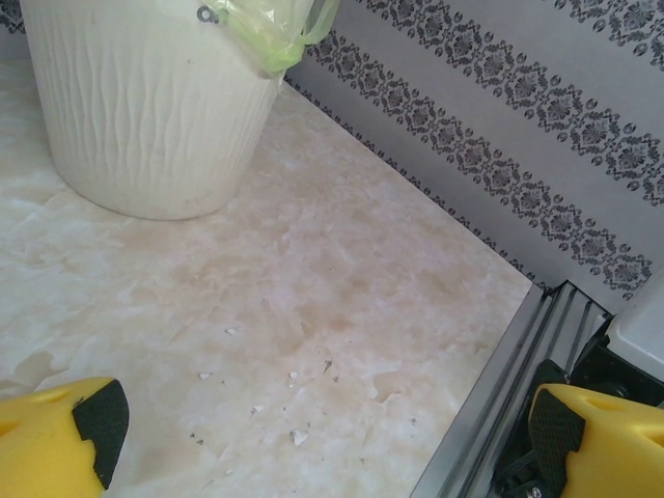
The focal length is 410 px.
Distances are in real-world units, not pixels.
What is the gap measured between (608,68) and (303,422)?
58.9 cm

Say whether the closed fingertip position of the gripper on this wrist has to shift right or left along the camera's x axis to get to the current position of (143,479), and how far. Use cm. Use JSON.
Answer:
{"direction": "left", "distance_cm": 13.0}

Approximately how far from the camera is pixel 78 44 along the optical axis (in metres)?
0.302

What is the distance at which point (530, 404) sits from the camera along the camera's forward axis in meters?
0.450

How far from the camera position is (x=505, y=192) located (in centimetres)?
68.4

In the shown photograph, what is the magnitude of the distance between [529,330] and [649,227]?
230mm

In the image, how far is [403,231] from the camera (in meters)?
0.599

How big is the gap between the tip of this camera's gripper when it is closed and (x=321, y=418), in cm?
29.5

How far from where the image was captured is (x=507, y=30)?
593 millimetres

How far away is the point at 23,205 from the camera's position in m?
0.397

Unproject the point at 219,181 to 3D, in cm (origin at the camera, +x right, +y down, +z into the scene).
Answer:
(-11.5, -7.7, 44.3)

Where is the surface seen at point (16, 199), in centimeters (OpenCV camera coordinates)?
(-30.5, -5.2, 39.8)

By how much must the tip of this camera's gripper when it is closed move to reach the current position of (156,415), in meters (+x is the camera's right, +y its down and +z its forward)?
(-0.133, 0.094, 0.224)

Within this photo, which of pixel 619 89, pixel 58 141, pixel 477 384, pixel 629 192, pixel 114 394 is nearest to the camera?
pixel 114 394

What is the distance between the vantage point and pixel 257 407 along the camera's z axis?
1.154 ft

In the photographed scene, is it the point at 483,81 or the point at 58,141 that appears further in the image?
the point at 483,81

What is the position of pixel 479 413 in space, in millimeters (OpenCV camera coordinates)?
(166, 173, 436)

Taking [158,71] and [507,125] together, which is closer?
[158,71]

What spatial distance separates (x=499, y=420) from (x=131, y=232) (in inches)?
17.39

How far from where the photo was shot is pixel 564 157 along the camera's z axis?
609mm

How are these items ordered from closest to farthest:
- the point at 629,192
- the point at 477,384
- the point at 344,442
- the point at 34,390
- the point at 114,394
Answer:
1. the point at 114,394
2. the point at 34,390
3. the point at 344,442
4. the point at 477,384
5. the point at 629,192

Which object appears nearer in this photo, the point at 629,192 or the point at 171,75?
the point at 171,75

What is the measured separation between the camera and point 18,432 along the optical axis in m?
0.066

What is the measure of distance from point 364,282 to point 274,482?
249 mm

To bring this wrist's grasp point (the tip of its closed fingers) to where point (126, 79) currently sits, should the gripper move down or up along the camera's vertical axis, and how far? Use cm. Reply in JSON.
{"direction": "up", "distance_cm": 17.0}

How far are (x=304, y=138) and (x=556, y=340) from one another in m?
0.486

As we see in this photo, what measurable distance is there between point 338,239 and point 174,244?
0.674 ft
